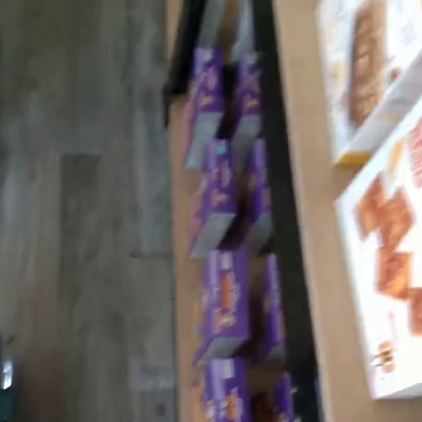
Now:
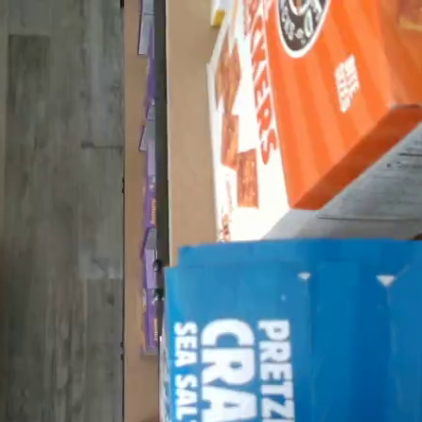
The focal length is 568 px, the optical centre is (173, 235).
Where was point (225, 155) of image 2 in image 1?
[384, 285]
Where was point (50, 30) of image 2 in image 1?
[99, 150]
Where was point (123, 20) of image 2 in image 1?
[166, 140]
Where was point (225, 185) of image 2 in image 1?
[385, 314]
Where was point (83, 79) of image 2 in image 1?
[131, 194]
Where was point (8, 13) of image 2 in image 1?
[61, 135]
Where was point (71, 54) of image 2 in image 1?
[119, 171]
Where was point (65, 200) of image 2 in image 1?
[116, 309]
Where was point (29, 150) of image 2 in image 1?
[81, 262]
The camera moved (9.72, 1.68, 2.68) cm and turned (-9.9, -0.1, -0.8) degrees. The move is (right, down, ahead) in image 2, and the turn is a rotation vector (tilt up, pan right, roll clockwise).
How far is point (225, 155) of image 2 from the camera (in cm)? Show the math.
In image 1: (384, 285)
Lens distortion: small
Corrected for the turn = (384, 285) rotated by (9.9, 0.1, 0.8) degrees = (385, 190)
Parallax in x = 385 − 225 = 160 px
Pixels from centre = 385 − 173 = 212 px
Depth = (focal length × move right − pixels from centre × move ahead) / parallax = (568 × 9.72 − 212 × 2.68) / 160 = (5520.96 − 568.16) / 160 = 4952.8 / 160 = 31.0 cm
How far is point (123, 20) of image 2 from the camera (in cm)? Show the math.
In image 1: (166, 140)
Lens distortion: small
Corrected for the turn = (166, 140) rotated by (9.9, 0.1, 0.8) degrees = (169, 35)
Parallax in x = 169 − 123 = 46 px
Pixels from centre = 169 − 173 = -4 px
Depth = (focal length × move right − pixels from centre × move ahead) / parallax = (568 × 9.72 − (-4) × 2.68) / 46 = (5520.96 − (-10.72)) / 46 = 5531.68 / 46 = 120.3 cm
